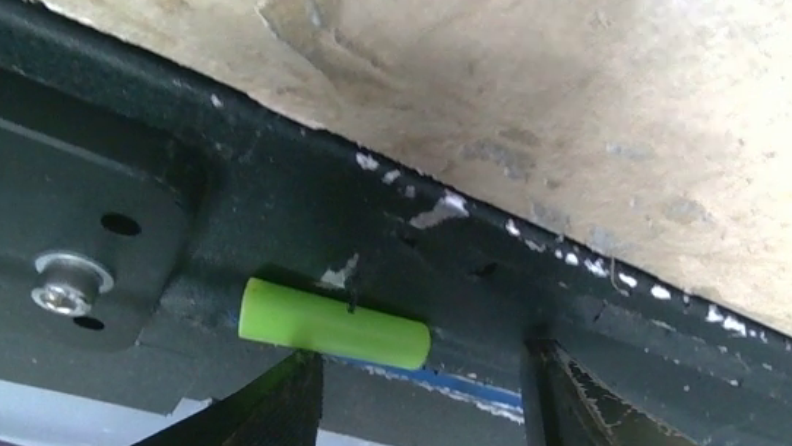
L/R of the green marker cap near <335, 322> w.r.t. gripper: left
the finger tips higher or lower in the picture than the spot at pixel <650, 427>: higher
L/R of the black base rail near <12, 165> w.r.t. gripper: left
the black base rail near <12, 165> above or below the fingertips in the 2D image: above
